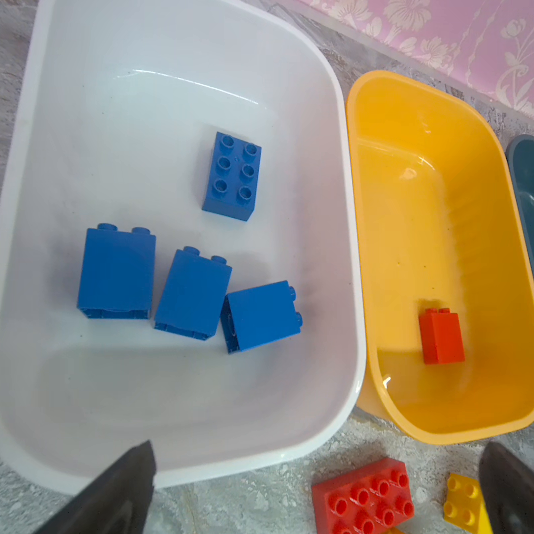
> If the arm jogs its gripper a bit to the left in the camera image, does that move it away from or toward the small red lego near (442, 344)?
away from
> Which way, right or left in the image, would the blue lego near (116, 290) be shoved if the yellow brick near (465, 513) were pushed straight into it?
left
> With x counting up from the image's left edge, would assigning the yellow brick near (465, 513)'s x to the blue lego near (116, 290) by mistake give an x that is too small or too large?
too large
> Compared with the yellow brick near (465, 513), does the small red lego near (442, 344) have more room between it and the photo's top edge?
no
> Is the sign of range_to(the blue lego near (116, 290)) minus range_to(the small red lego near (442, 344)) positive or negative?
negative
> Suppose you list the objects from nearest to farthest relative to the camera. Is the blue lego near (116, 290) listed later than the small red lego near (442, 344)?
no
